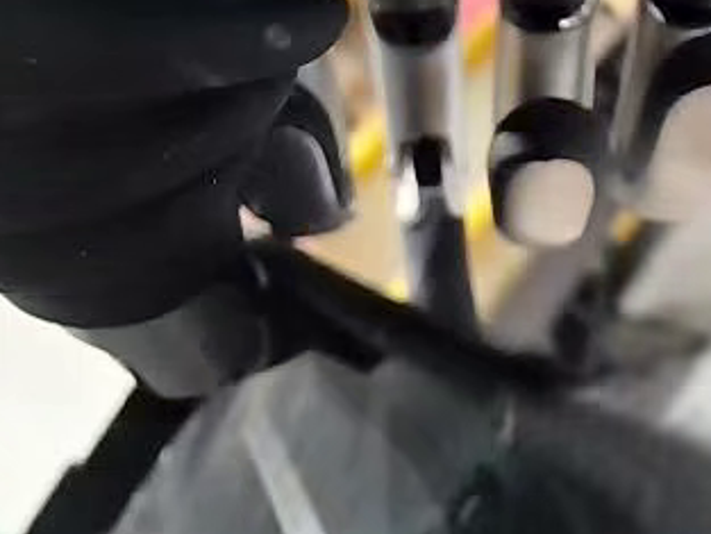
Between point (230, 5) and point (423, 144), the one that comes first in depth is point (230, 5).
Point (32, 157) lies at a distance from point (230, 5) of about 2.0cm.
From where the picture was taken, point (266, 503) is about 11.1cm away.
